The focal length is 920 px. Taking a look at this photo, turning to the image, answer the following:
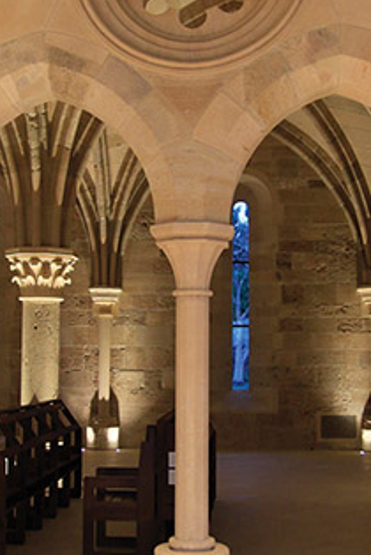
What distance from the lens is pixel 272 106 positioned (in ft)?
14.3

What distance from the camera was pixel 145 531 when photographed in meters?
5.70

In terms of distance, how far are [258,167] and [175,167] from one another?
8318 millimetres

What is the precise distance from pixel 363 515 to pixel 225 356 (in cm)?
550

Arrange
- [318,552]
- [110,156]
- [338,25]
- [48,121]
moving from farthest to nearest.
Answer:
1. [110,156]
2. [48,121]
3. [318,552]
4. [338,25]

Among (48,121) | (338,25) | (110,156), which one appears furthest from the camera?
(110,156)

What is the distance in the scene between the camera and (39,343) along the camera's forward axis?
31.2 feet

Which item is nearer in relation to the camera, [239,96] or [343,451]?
[239,96]

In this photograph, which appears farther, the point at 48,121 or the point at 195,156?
the point at 48,121

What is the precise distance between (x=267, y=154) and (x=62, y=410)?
586 centimetres

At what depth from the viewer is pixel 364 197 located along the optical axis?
1143cm

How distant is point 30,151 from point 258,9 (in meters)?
5.44

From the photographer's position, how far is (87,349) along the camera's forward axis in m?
13.0

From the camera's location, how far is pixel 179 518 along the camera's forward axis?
4163mm

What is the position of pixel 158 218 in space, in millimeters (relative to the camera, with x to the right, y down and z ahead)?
(-130, -281, 4350)

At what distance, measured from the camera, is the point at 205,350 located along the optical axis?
4284 millimetres

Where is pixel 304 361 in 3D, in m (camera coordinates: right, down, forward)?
(1.61, 1.13, 12.41)

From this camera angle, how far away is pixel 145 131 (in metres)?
4.34

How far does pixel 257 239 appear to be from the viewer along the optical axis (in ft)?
41.4

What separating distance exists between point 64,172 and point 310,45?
555cm

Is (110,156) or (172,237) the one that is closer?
(172,237)

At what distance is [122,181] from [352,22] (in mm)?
8249

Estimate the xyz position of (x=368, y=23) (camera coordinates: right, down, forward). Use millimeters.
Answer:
(844, -1171, 4238)
